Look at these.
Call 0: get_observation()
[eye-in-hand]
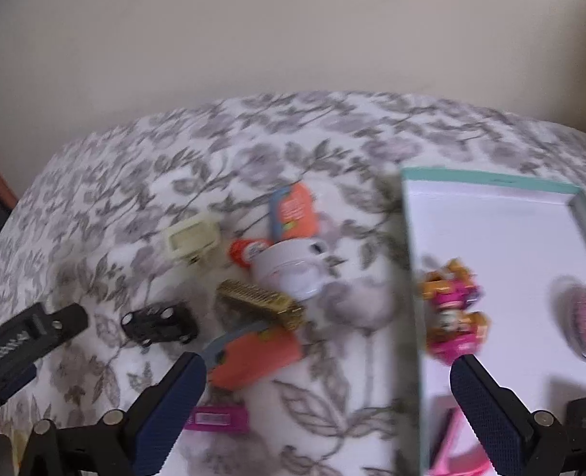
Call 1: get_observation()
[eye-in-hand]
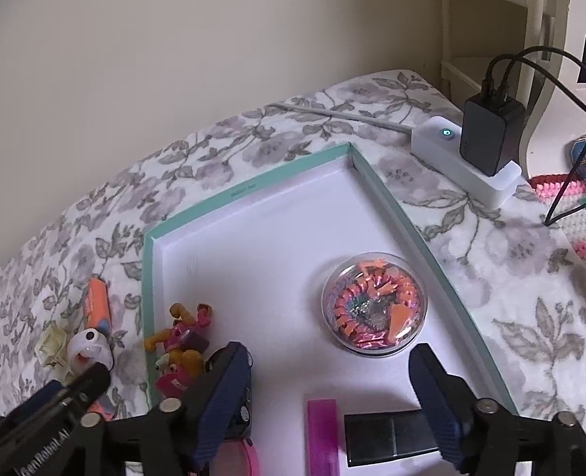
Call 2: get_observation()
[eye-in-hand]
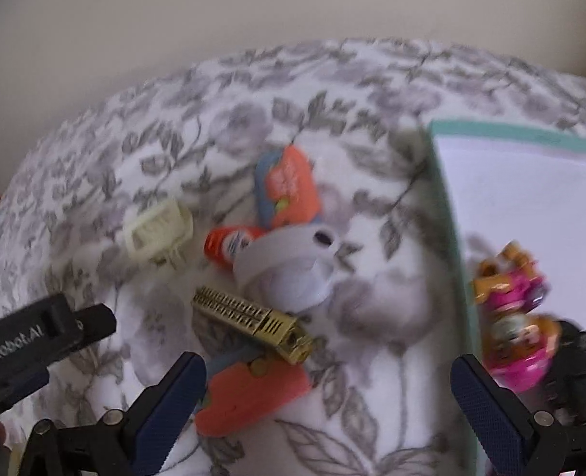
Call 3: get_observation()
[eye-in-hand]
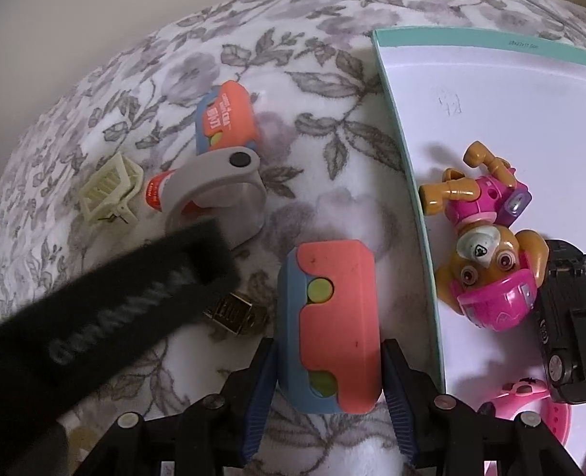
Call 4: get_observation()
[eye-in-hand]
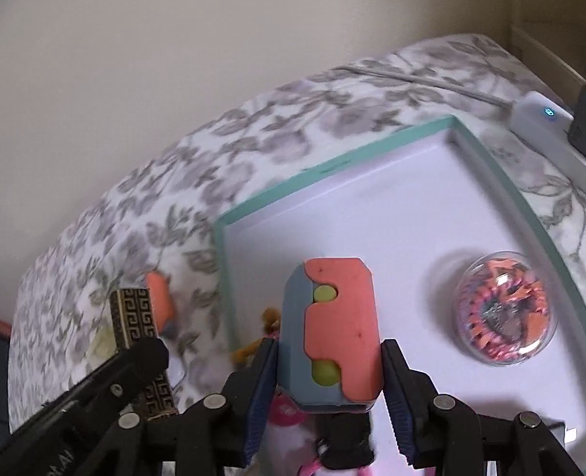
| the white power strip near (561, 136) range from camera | 16.0 centimetres |
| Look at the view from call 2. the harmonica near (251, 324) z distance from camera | 12.9 centimetres |
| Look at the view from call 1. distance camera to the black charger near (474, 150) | 20.9 centimetres |
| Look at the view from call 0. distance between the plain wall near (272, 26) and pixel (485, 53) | 32.9 centimetres |
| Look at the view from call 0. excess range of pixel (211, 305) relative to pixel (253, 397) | 5.2 centimetres |
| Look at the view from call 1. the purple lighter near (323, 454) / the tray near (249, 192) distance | 23.3 centimetres |
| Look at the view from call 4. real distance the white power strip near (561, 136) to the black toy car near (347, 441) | 28.1 centimetres |
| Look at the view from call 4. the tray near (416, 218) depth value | 21.0 centimetres |
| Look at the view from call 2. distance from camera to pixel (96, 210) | 26.8 centimetres |
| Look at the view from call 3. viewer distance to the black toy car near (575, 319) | 6.7 centimetres |
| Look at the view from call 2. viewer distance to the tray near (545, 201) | 15.8 centimetres |
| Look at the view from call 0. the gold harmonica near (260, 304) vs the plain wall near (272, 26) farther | The plain wall |
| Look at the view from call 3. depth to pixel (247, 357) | 13.4 centimetres |
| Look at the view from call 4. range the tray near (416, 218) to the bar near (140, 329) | 19.7 centimetres |
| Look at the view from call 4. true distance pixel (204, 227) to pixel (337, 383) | 24.0 centimetres |
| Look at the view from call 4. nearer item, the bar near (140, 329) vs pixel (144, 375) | Pixel (144, 375) |
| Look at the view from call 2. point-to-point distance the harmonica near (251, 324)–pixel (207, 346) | 6.0 centimetres |
